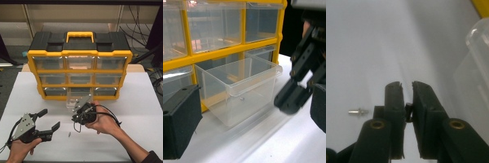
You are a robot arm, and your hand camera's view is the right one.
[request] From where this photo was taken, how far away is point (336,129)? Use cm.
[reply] 17.4
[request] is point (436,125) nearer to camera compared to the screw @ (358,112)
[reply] Yes
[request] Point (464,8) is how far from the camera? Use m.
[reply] 0.261
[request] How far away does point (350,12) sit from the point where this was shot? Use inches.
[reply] 9.2
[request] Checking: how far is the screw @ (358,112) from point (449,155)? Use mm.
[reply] 137
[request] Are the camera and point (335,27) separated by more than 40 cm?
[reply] No
